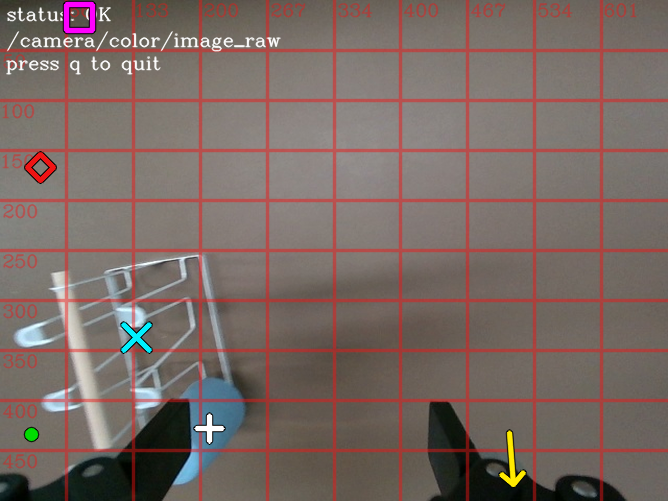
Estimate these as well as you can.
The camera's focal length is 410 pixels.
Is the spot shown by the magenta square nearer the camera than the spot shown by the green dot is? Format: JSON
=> {"answer": true}
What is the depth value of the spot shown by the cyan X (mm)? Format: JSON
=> {"answer_mm": 533}
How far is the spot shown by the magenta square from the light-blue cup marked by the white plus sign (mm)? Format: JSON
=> {"answer_mm": 507}
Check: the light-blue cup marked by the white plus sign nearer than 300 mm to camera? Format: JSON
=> {"answer": false}
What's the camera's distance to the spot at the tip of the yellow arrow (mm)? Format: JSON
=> {"answer_mm": 98}
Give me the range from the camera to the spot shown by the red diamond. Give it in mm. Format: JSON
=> {"answer_mm": 511}
